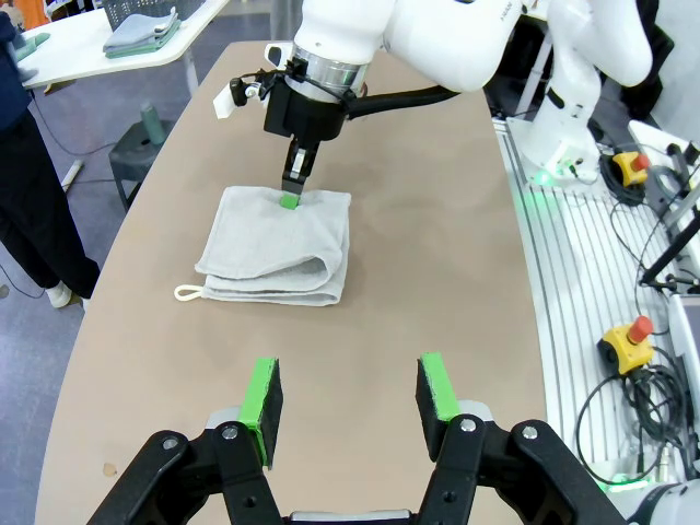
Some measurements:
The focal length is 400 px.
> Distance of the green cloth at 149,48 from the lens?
84.0 cm.
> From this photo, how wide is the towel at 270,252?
19.3 cm.
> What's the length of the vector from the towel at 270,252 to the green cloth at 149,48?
77.3 cm.
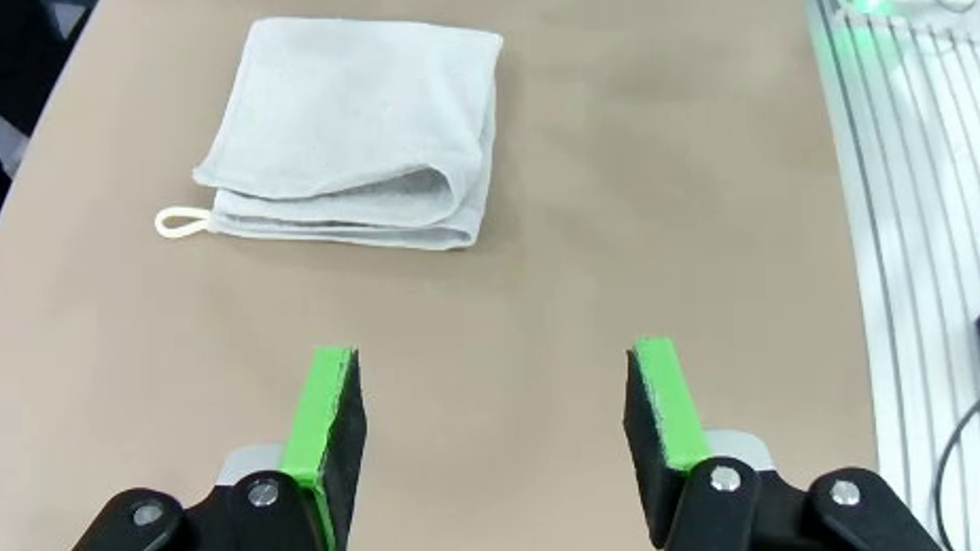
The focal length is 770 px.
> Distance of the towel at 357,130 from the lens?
52.0 cm.
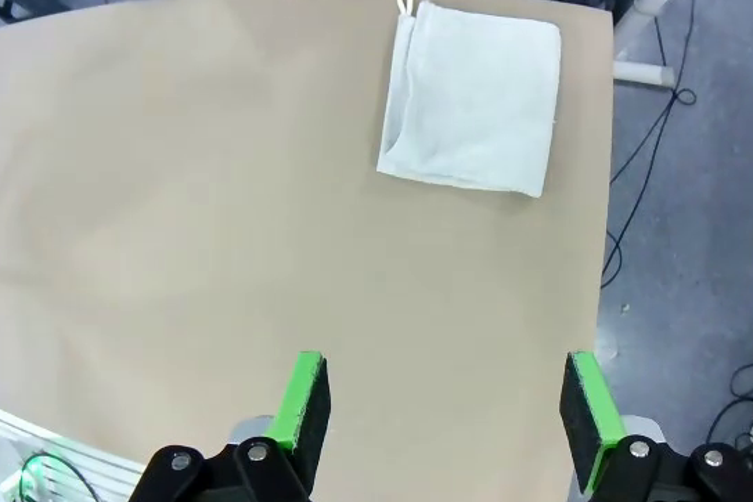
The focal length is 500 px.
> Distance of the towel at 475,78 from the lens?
48.6 cm.
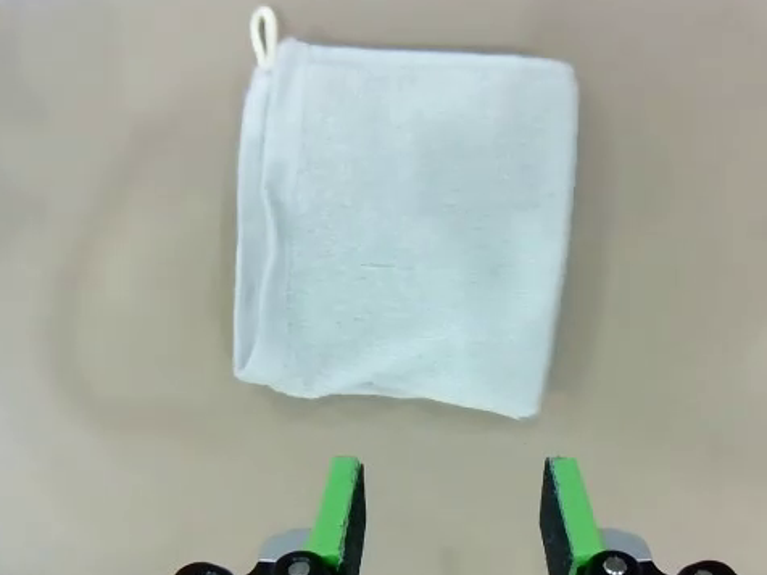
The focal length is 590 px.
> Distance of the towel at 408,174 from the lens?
30.1 cm.
